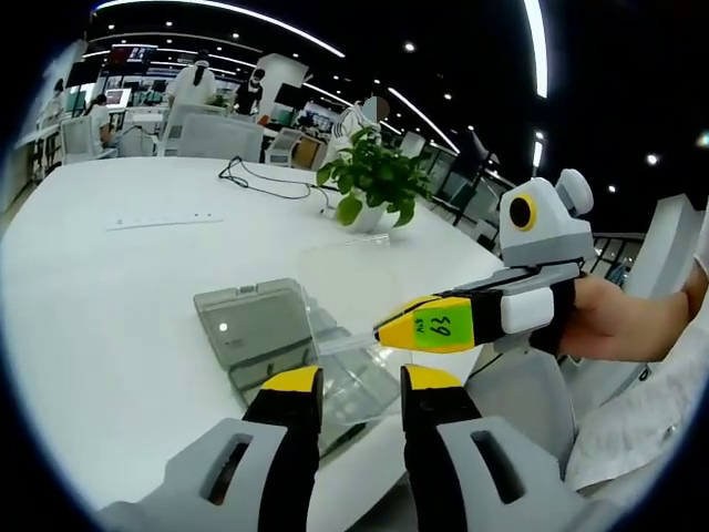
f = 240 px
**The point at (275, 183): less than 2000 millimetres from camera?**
yes

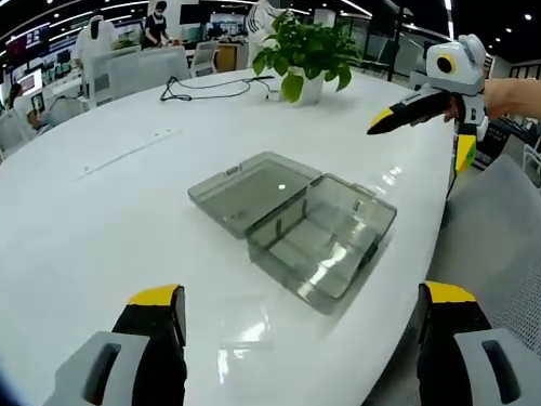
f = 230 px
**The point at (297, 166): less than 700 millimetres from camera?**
yes

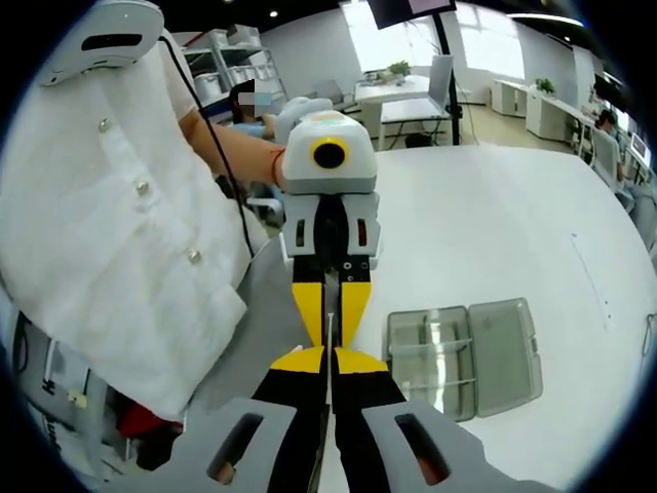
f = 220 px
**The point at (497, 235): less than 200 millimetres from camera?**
no

